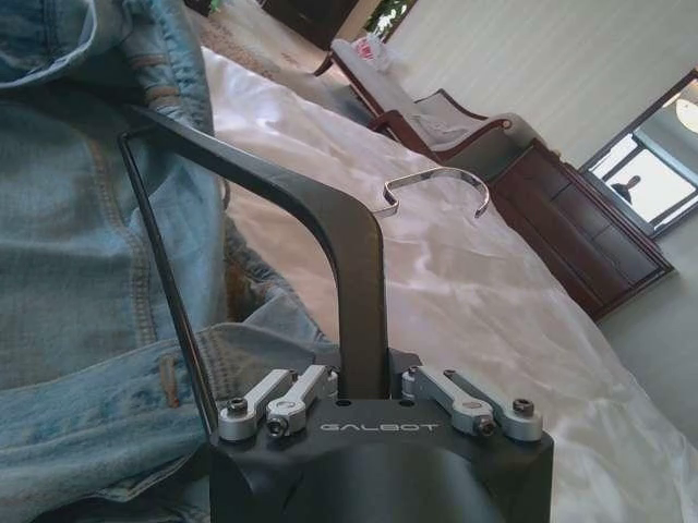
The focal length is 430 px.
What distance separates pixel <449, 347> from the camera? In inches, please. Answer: 23.1
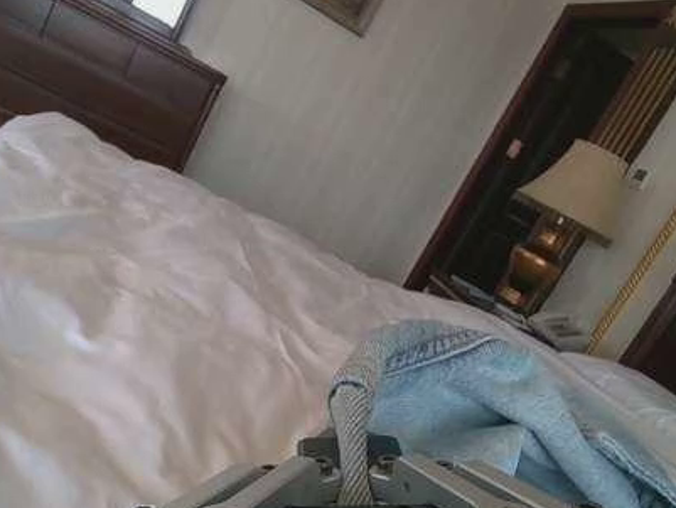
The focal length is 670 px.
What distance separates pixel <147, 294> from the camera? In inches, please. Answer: 31.4
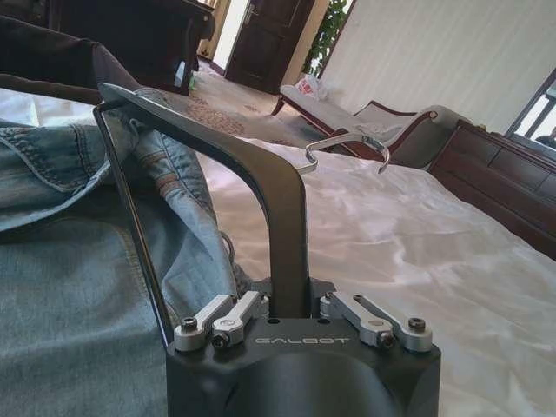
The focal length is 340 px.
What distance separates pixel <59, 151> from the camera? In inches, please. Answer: 15.5
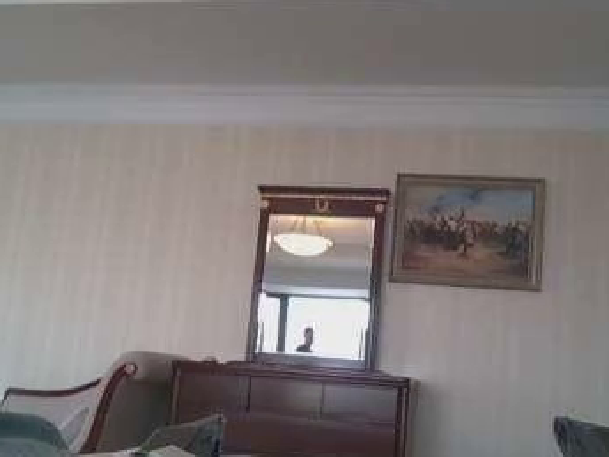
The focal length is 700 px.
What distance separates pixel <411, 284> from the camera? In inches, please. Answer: 145.7
